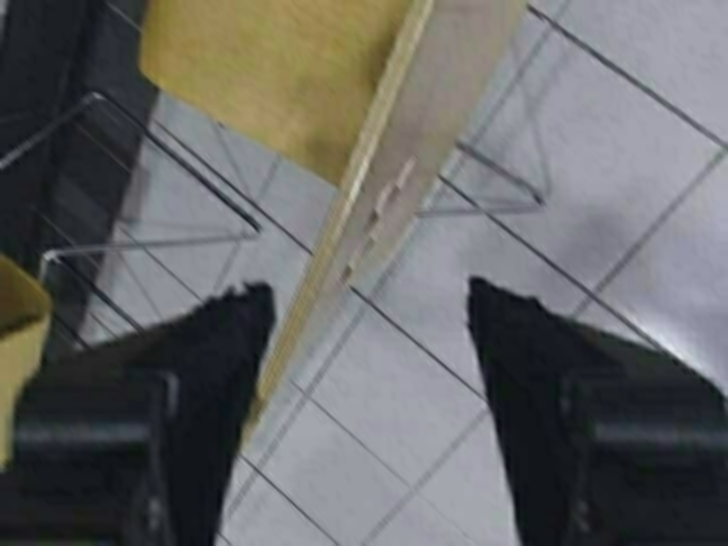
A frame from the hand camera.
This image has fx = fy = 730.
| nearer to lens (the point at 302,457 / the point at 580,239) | the point at 580,239 |
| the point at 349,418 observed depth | 139 centimeters |
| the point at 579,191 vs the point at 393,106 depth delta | 76 centimeters |
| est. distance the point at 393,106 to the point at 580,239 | 82 centimeters |
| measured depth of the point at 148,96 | 131 centimeters |
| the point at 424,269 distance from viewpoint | 120 centimeters |
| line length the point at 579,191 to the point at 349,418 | 63 centimeters |
